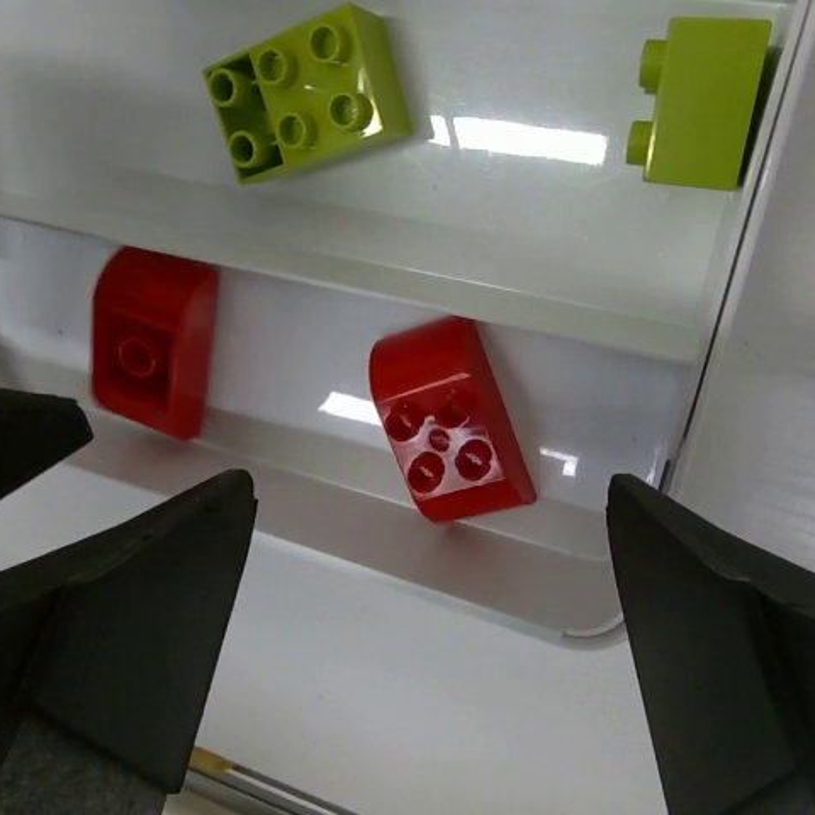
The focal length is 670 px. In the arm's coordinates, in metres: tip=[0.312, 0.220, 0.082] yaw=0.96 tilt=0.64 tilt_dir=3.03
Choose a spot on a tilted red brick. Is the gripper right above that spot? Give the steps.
Tilted red brick: at (450, 420)
Spot straight below the gripper: (483, 427)
Error right in the picture ≈ -0.009 m
Error up in the picture ≈ 0.001 m
Picture right, in the arm's axes = (cos(yaw), sin(yaw)) = (cos(0.96), sin(0.96)) = (0.574, 0.819)
Picture up, in the arm's axes = (-sin(yaw), cos(yaw)) = (-0.819, 0.574)
Move = error right × picture right + error up × picture up = -0.009 × (0.574, 0.819) + 0.001 × (-0.819, 0.574) = (-0.006, -0.007) m
New position = tip + move = (0.312, 0.220) + (-0.006, -0.007) = (0.306, 0.213) m
Length of the move = √((-0.006)² + (-0.007)²) = 0.009 m
Lined up (within 0.02 m)? 0.009 < 0.02, so yes
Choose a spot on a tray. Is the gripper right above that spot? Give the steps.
Tray: at (406, 281)
Spot straight below the gripper: (483, 427)
Error right in the picture ≈ -0.028 m
Error up in the picture ≈ 0.038 m
Picture right, in the arm's axes = (cos(yaw), sin(yaw)) = (cos(0.96), sin(0.96)) = (0.574, 0.819)
Picture up, in the arm's axes = (-sin(yaw), cos(yaw)) = (-0.819, 0.574)
Move = error right × picture right + error up × picture up = -0.028 × (0.574, 0.819) + 0.038 × (-0.819, 0.574) = (-0.047, -0.001) m
New position = tip + move = (0.312, 0.220) + (-0.047, -0.001) = (0.265, 0.219) m
Length of the move = √((-0.047)² + (-0.001)²) = 0.047 m
Lined up (within 0.02 m)? 0.047 ≥ 0.02, so no
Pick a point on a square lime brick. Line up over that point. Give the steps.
Square lime brick: at (306, 94)
Spot straight below the gripper: (483, 427)
Error right in the picture ≈ -0.047 m
Error up in the picture ≈ 0.087 m
Picture right, in the arm's axes = (cos(yaw), sin(yaw)) = (cos(0.96), sin(0.96)) = (0.574, 0.819)
Picture up, in the arm's axes = (-sin(yaw), cos(yaw)) = (-0.819, 0.574)
Move = error right × picture right + error up × picture up = -0.047 × (0.574, 0.819) + 0.087 × (-0.819, 0.574) = (-0.098, 0.011) m
New position = tip + move = (0.312, 0.220) + (-0.098, 0.011) = (0.214, 0.231) m
Length of the move = √((-0.098)² + 0.011²) = 0.099 m
Lined up before moving (within 0.02 m)? 0.099 ≥ 0.02, so no
